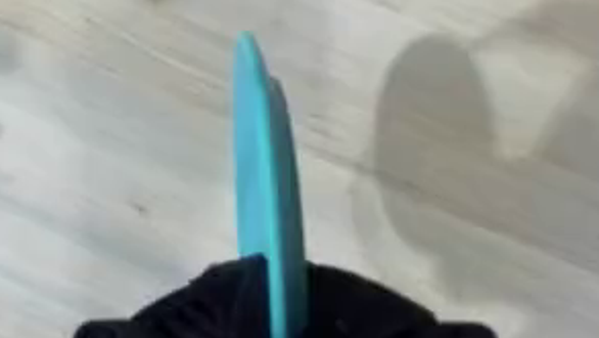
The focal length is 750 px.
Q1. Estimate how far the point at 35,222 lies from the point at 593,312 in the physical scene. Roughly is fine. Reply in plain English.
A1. Looks like 35cm.

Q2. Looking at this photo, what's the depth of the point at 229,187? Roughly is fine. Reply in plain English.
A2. It's about 45cm away.

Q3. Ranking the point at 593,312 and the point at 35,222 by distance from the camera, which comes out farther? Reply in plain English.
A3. The point at 35,222, I'd say.

